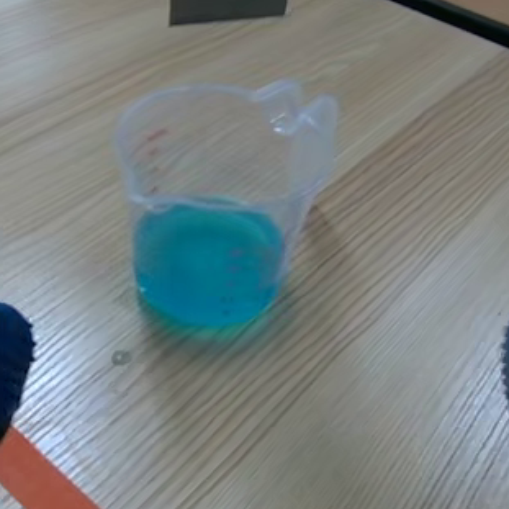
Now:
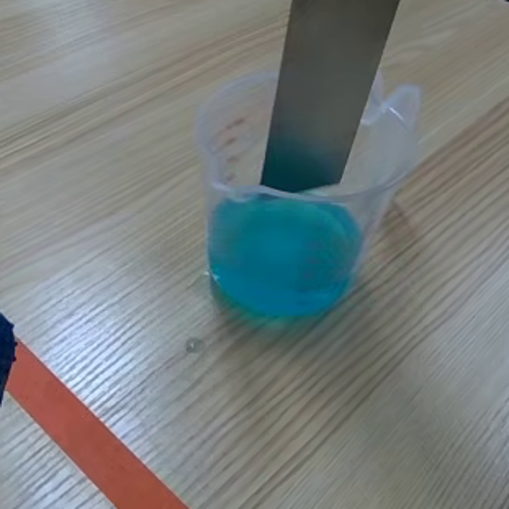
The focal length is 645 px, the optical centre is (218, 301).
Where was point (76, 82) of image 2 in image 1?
[3, 96]
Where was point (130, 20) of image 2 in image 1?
[59, 34]
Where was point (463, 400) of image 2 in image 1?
[387, 403]
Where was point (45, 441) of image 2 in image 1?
out of view
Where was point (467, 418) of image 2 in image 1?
[390, 420]
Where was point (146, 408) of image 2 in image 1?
[72, 422]
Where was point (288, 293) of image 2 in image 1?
[214, 303]
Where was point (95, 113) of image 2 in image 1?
[23, 127]
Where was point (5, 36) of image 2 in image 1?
out of view
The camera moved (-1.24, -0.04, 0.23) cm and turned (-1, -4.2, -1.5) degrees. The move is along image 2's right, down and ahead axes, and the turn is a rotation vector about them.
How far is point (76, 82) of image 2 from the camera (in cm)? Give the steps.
Match in image 1: (3, 96)
Lens distortion: small
With the camera's turn undone = (3, 96) rotated by (1, 4.2, 1.5) degrees = (59, 83)
Parallax in x = 59 - 76 = -17 px
Pixels from centre = 59 - 218 = -159 px
Depth = (focal length * move right - pixels from centre * move ahead) / parallax = (645 * (-1.24) - (-159) * 0.23) / (-17) = (-799.8 - (-36.57)) / (-17) = -763.23 / (-17) = 44.9 cm
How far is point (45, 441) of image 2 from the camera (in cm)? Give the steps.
Match in image 1: out of view, so can't triangulate
Depth ~ 26.6 cm
